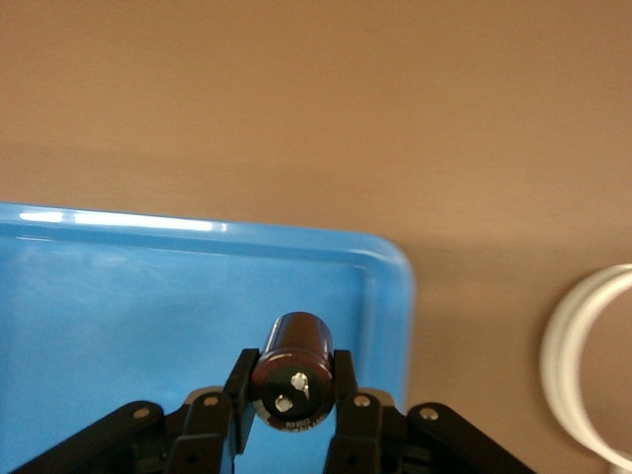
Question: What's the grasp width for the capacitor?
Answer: roughly 0.028 metres

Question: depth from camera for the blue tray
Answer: roughly 0.281 metres

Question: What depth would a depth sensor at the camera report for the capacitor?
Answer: roughly 0.133 metres

